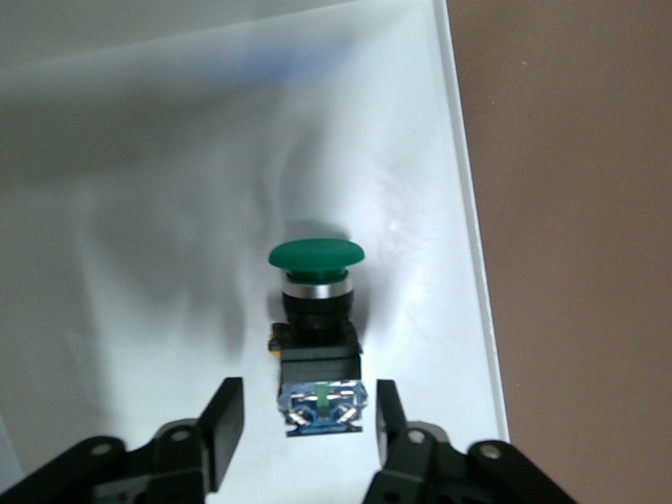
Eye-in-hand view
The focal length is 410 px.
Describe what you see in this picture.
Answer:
A green mushroom-head push button with a black body and a clear bluish base lies on a shiny white surface between two black gripper fingers, with a plain brown area to the right.
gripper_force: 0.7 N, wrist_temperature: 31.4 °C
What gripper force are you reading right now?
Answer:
0.7 N
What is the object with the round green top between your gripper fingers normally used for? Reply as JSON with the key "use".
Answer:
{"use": "pressing by hand to switch a machine or circuit"}
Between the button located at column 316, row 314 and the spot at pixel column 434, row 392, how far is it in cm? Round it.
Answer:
8 centimeters
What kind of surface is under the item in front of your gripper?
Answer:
A shiny white surface
